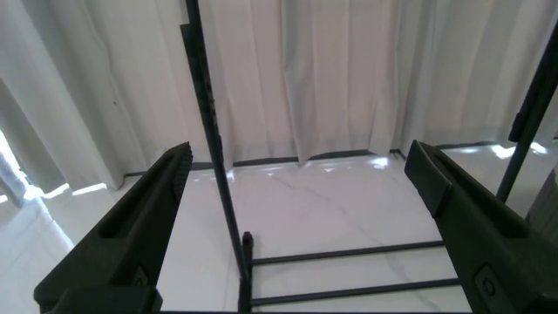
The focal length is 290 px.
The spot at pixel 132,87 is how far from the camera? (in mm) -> 1254 mm
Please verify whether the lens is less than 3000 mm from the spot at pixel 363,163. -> yep
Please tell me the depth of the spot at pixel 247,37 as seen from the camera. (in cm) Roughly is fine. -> 118 cm
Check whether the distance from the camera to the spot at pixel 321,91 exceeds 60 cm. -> yep
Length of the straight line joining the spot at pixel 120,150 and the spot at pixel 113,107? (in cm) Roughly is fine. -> 22 cm
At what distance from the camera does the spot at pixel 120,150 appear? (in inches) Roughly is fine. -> 54 in
